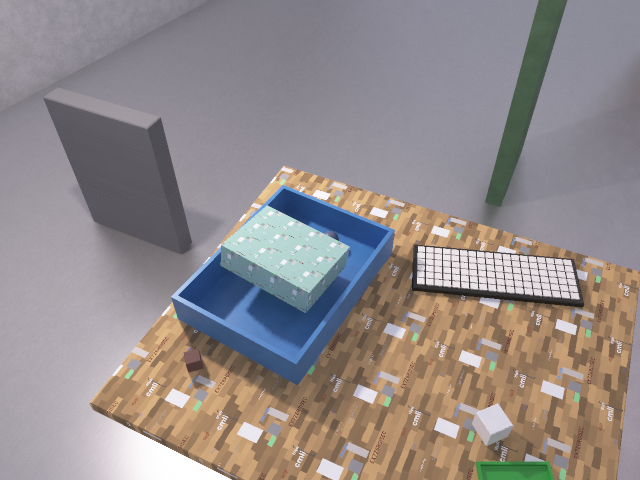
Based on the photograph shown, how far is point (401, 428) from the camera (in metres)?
1.023

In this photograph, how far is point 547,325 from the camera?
3.852 ft

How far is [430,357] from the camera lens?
3.689 feet

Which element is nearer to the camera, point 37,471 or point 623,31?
point 37,471

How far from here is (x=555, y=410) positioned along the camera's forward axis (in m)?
1.044

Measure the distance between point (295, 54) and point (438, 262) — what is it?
2601 millimetres

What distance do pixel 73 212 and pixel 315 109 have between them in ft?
4.436

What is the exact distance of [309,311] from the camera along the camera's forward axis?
1.202 metres

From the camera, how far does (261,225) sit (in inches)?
47.93

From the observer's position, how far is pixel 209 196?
8.634 ft

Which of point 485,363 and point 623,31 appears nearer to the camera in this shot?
point 485,363

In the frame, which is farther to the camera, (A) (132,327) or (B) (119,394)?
(A) (132,327)

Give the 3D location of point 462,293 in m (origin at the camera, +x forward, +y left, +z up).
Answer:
(1.223, -0.306, -0.115)

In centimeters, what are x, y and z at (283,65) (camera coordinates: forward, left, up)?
(345.1, 22.1, 105.6)

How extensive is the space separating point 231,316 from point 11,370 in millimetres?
1246

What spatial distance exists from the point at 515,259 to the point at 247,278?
0.598 metres

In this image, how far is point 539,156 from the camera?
110.64 inches
